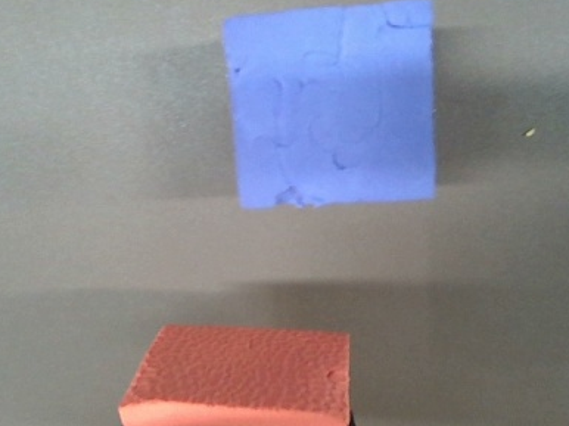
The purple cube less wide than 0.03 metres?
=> No
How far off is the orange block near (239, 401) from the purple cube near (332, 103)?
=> Roughly 0.089 metres
